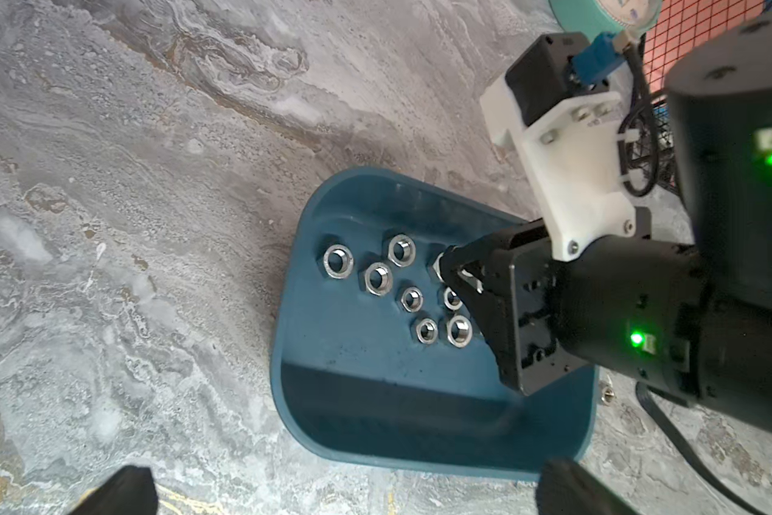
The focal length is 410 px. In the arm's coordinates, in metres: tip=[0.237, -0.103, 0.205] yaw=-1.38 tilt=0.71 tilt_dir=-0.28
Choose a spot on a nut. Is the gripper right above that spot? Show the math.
Nut: pixel (339, 259)
Spot straight below the gripper: (241, 368)
Error right in the image ~ 0.068 m
Error up in the image ~ 0.070 m
Image right, in the arm's axes = (cos(yaw), sin(yaw)) = (cos(-1.38), sin(-1.38)) = (0.190, -0.982)
Image up, in the arm's axes = (-sin(yaw), cos(yaw)) = (0.982, 0.190)
Move = error right * image right + error up * image up = 0.068 * (0.190, -0.982) + 0.070 * (0.982, 0.190) = (0.082, -0.053) m
Goal = tip + move = (0.237, -0.103) + (0.082, -0.053) = (0.319, -0.156) m
Length of the move = sqrt(0.082**2 + (-0.053)**2) = 0.098 m
Lined up (within 0.02 m)? 0.098 >= 0.02, so no
